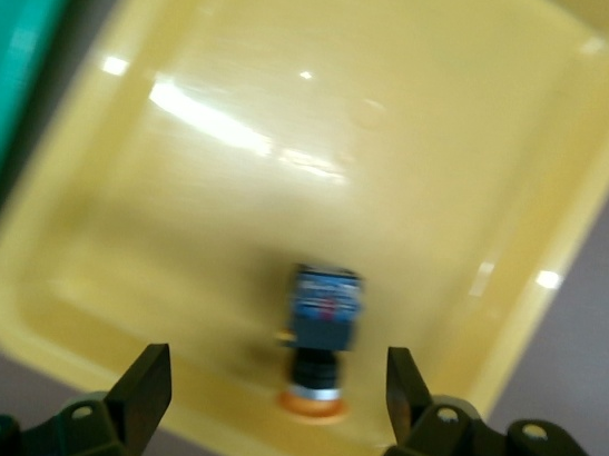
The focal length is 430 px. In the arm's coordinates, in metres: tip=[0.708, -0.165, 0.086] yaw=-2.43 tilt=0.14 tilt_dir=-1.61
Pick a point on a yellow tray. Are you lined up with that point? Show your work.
Yellow tray: pixel (414, 115)
Going straight down, the gripper lands at: (276, 309)
Gap right in the image: about 0.080 m
Gap up in the image: about 0.110 m
Image right, in the arm's axes = (cos(yaw), sin(yaw)) = (cos(-2.43), sin(-2.43)) = (-0.757, -0.653)
Image up, in the arm's axes = (-sin(yaw), cos(yaw)) = (0.653, -0.757)
Move = gap right * image right + gap up * image up = 0.080 * (-0.757, -0.653) + 0.110 * (0.653, -0.757) = (0.011, -0.136) m
Goal = tip + move = (0.708, -0.165) + (0.011, -0.136) = (0.719, -0.301) m
Distance to move = sqrt(0.011^2 + (-0.136)^2) = 0.136 m
Lined up (within 0.02 m)? 0.136 >= 0.02, so no
